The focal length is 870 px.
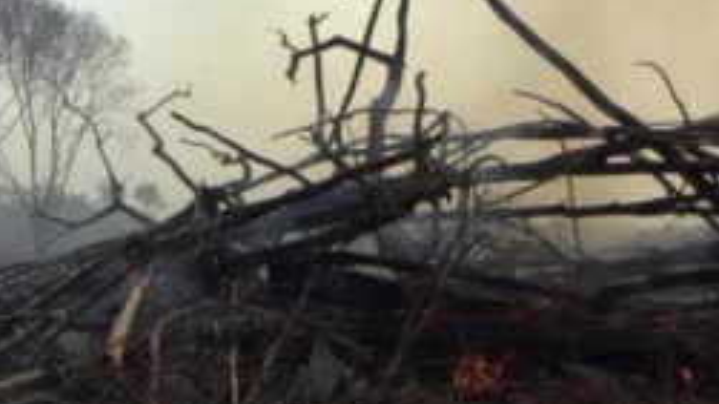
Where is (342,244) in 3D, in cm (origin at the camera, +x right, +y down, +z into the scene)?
(-9, 17, 364)

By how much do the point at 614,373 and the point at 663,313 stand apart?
27cm

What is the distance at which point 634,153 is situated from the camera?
3.42m

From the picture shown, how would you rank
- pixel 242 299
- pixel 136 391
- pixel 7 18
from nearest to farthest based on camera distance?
pixel 136 391 → pixel 242 299 → pixel 7 18

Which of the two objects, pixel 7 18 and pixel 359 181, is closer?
pixel 359 181

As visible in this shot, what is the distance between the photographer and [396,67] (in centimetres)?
436

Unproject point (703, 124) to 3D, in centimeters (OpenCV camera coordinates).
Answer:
(122, -30, 354)

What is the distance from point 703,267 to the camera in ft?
11.8

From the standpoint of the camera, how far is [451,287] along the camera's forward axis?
3.53 m

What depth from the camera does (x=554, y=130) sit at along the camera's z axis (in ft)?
11.6

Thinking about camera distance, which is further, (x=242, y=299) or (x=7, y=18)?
(x=7, y=18)

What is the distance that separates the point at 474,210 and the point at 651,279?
63 centimetres

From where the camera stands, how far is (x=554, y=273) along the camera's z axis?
382 cm

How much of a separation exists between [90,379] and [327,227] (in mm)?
1320

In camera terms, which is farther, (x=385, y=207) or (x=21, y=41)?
(x=21, y=41)

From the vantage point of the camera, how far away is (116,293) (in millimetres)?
3838

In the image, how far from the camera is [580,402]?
3148 millimetres

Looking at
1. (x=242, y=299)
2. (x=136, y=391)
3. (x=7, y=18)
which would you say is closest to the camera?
(x=136, y=391)

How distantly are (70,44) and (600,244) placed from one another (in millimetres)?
25578

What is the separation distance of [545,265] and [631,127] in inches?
26.1

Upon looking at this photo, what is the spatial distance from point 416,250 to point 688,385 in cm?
111

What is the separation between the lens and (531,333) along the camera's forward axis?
3401 mm

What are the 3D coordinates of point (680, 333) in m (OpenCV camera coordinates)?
(0.96, 0.40, 3.07)
